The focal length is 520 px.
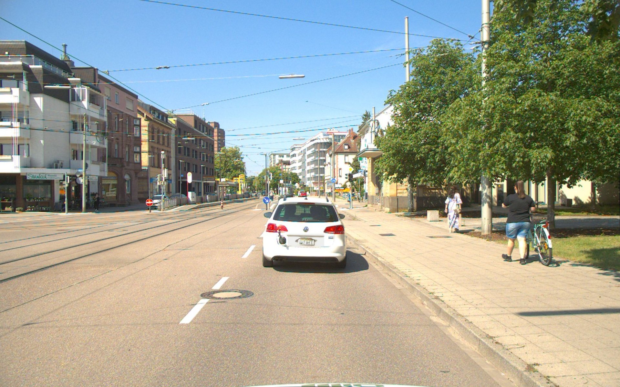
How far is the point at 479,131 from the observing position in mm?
18565

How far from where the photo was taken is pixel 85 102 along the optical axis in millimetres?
52164

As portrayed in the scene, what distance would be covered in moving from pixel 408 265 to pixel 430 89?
68.1ft

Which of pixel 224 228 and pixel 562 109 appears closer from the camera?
pixel 562 109

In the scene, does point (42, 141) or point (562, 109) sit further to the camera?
point (42, 141)

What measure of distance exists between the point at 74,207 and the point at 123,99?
19.8m

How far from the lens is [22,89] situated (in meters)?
51.8

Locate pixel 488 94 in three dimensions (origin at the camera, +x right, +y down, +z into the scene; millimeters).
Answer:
(5818, -3062, 17466)

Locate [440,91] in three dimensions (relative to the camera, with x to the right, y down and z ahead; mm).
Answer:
(6633, -4948, 27453)

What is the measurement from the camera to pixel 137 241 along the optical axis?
18.1m

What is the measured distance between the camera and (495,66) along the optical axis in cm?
1791

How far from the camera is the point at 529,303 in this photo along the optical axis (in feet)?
21.8

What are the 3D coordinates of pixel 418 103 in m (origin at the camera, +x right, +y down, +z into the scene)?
(6.00, -4.76, 30.07)

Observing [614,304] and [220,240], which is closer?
[614,304]

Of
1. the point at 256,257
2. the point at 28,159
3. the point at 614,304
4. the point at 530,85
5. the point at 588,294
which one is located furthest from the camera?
the point at 28,159

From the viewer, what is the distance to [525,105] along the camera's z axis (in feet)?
52.5

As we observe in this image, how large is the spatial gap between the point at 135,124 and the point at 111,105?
8767 millimetres

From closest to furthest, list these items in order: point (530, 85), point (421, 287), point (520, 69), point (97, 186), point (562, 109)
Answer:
point (421, 287) → point (562, 109) → point (530, 85) → point (520, 69) → point (97, 186)

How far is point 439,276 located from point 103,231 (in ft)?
60.8

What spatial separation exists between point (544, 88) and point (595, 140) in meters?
2.54

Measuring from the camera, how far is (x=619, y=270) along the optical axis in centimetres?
871

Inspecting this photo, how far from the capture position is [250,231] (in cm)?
2101

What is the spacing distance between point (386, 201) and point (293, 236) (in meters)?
28.1
